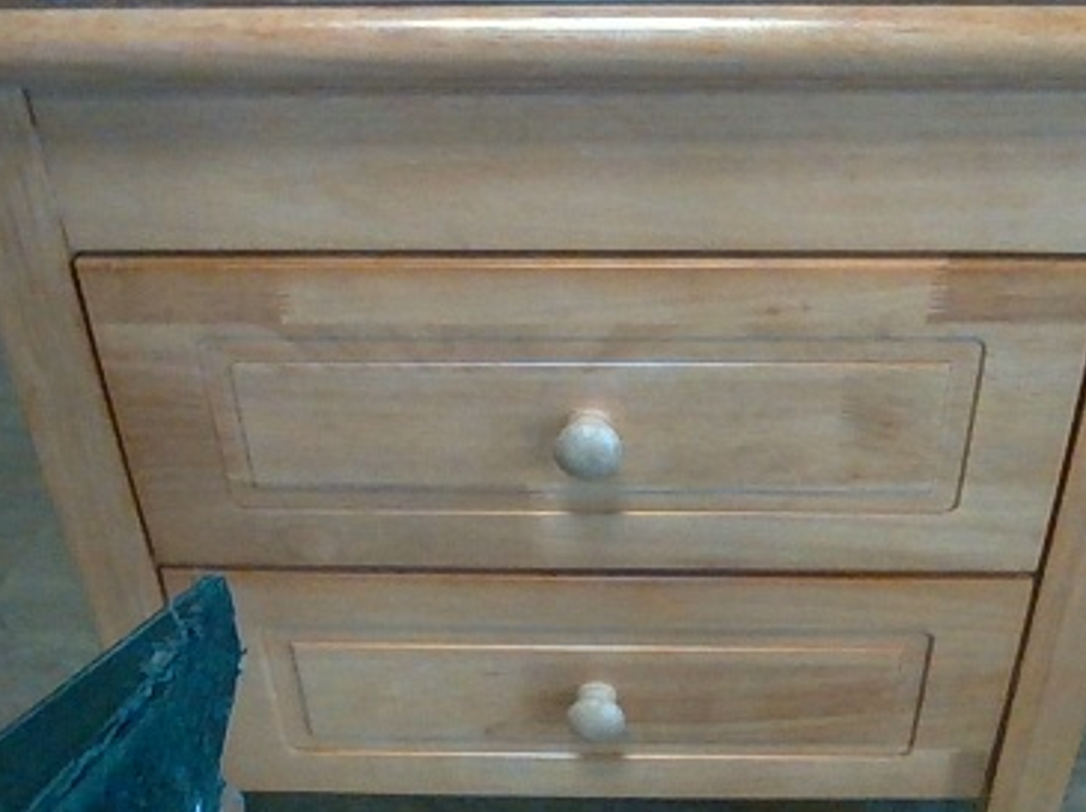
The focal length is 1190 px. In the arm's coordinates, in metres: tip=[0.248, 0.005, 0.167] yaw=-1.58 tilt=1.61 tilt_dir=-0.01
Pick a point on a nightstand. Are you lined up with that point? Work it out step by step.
Nightstand: at (543, 168)
Spot straight below the gripper: below the picture
Gap right in the picture ≈ -0.034 m
Gap up in the picture ≈ 0.309 m
Picture right, in the arm's axes = (cos(yaw), sin(yaw)) = (cos(-1.58), sin(-1.58)) = (-0.009, -1.000)
Picture up, in the arm's axes = (-sin(yaw), cos(yaw)) = (1.000, -0.009)
Move = gap right * picture right + gap up * picture up = -0.034 * (-0.009, -1.000) + 0.309 * (1.000, -0.009) = (0.309, 0.031) m
Goal = tip + move = (0.248, 0.005) + (0.309, 0.031) = (0.557, 0.036) m
Length of the move = sqrt(0.309^2 + 0.031^2) = 0.311 m
Lined up (within 0.02 m)? 0.311 >= 0.02, so no
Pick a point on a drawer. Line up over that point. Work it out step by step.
Drawer: at (394, 420)
Spot straight below the gripper: below the picture
Gap right in the picture ≈ -0.098 m
Gap up in the picture ≈ 0.315 m
Picture right, in the arm's axes = (cos(yaw), sin(yaw)) = (cos(-1.58), sin(-1.58)) = (-0.009, -1.000)
Picture up, in the arm's axes = (-sin(yaw), cos(yaw)) = (1.000, -0.009)
Move = gap right * picture right + gap up * picture up = -0.098 * (-0.009, -1.000) + 0.315 * (1.000, -0.009) = (0.316, 0.095) m
Goal = tip + move = (0.248, 0.005) + (0.316, 0.095) = (0.564, 0.100) m
Length of the move = sqrt(0.316^2 + 0.095^2) = 0.330 m
Already lined up (within 0.02 m)? 0.330 >= 0.02, so no
